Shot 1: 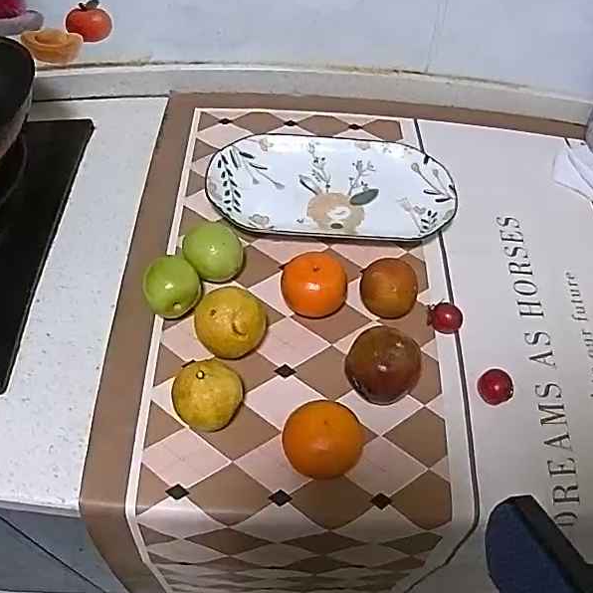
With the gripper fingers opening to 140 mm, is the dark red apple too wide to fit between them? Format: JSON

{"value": false}

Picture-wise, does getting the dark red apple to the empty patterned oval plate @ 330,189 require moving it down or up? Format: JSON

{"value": "up"}

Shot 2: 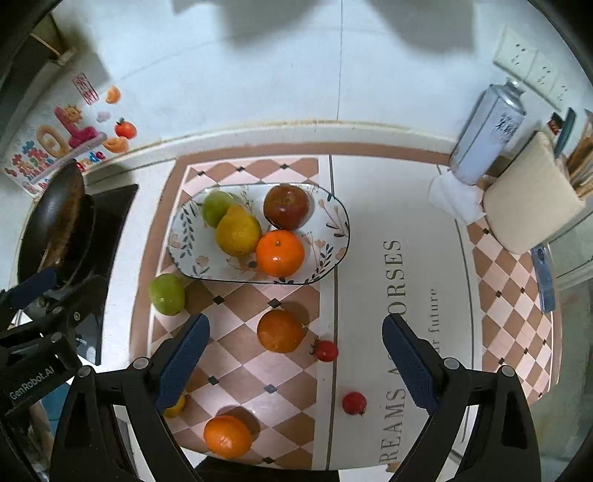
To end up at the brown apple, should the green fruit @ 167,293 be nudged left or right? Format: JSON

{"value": "right"}

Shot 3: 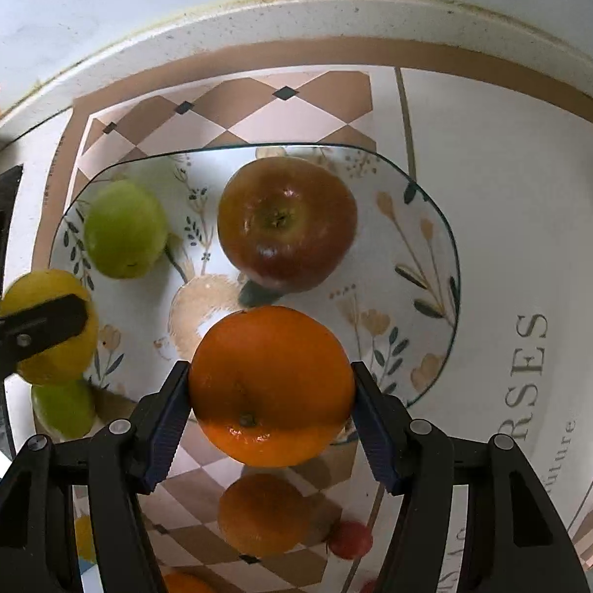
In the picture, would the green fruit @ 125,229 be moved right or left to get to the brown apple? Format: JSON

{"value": "right"}

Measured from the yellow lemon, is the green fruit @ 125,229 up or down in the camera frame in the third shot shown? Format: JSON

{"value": "up"}

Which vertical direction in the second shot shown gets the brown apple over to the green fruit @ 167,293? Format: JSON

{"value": "down"}

